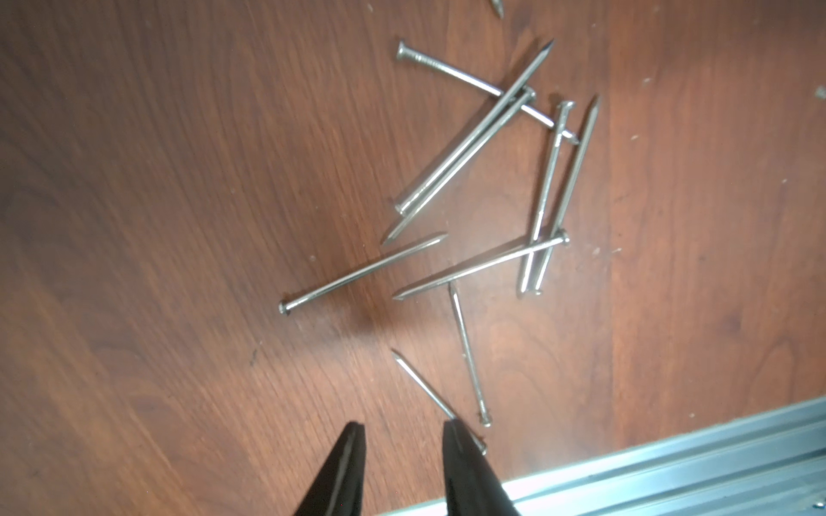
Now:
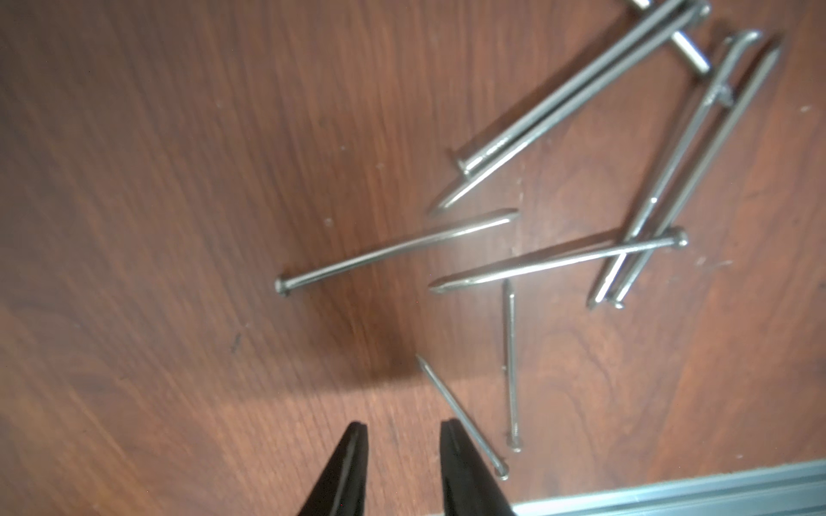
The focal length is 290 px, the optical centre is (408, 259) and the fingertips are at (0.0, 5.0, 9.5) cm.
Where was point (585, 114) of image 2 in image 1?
[478, 162]
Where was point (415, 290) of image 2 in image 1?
[382, 300]
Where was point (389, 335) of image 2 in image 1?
[369, 338]
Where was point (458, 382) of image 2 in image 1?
[430, 372]
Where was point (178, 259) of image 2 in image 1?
[209, 298]
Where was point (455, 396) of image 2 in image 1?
[429, 384]
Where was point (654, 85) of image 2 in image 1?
[521, 138]
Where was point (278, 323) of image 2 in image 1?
[283, 338]
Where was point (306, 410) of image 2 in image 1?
[311, 409]
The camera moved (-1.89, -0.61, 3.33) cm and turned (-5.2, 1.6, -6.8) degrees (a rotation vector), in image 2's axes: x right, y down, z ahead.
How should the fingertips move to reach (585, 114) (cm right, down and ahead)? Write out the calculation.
Same point in image 1: (478, 162)
Lens distortion: small
Without the rotation = (478, 162) rotated by (5.2, -1.6, 6.8) degrees = (485, 141)
Shift in x = 485 - 585 = -100 px
Pixels from centre = 485 - 408 = 77 px
Depth = (focal length * move right - pixels from centre * move ahead) / shift = (290 * (-1.89) - 77 * 3.33) / (-100) = (-548.1 - 256.41) / (-100) = -804.51 / (-100) = 8.0 cm
Right of the camera ≈ 4.9 cm
Down from the camera ≈ -3.8 cm
From the fingertips = (right, down, depth) - fingertips = (4.9, -3.8, 8.0) - (0.0, 5.0, 9.5) = (4.9, -8.8, -1.5) cm
Would the fingertips close on that exact spot? no
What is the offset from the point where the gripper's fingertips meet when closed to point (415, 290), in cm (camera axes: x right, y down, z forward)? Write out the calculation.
Same point in image 1: (382, 300)
Lens distortion: small
Without the rotation = (382, 300) rotated by (5.2, -1.6, 6.8) degrees = (371, 270)
Shift in x = 371 - 415 = -44 px
Pixels from centre = 371 - 408 = -37 px
Depth = (focal length * move right - pixels from centre * move ahead) / shift = (290 * (-1.89) - (-37) * 3.33) / (-44) = (-548.1 - (-123.21)) / (-44) = -424.89 / (-44) = 9.7 cm
Right of the camera = (x - centre x) * depth / focal length = (415 - 408) * 9.7 / 290 = 0.2 cm
Down from the camera = (y - centre y) * depth / focal length = (290 - 259) * 9.7 / 290 = 1.0 cm
From the fingertips = (right, down, depth) - fingertips = (0.2, 1.0, 9.7) - (0.0, 5.0, 9.5) = (0.2, -4.0, 0.2) cm
Would the fingertips close on that exact spot? no
